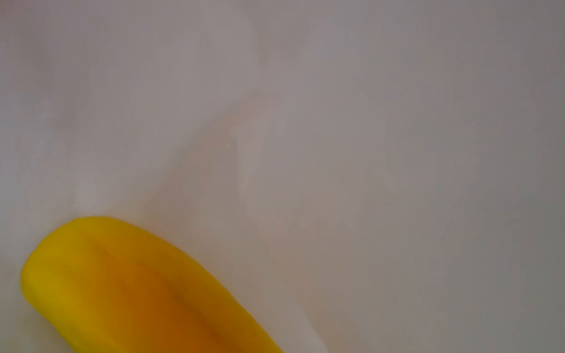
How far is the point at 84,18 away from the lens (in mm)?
206

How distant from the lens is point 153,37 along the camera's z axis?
0.772ft

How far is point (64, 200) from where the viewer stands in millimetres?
145

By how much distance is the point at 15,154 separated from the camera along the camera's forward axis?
0.140m

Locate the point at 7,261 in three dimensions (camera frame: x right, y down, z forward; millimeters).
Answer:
(-108, 30, 118)

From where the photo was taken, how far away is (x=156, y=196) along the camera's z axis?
178 millimetres

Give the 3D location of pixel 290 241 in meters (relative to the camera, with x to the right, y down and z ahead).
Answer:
(0.004, 0.040, 0.228)

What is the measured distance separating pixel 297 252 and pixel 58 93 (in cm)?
15.9

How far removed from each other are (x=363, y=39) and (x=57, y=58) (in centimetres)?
24.2

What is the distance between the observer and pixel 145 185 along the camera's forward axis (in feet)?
0.580

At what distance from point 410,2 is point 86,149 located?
0.957 feet

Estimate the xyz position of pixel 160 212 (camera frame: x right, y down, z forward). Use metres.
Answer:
(-0.063, 0.017, 0.175)

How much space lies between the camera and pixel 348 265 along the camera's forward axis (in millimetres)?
251

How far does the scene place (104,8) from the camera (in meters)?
0.221

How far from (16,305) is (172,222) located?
3.19 inches

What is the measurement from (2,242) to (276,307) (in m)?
0.138

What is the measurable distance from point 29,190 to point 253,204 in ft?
0.412

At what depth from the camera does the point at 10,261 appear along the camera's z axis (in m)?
0.119
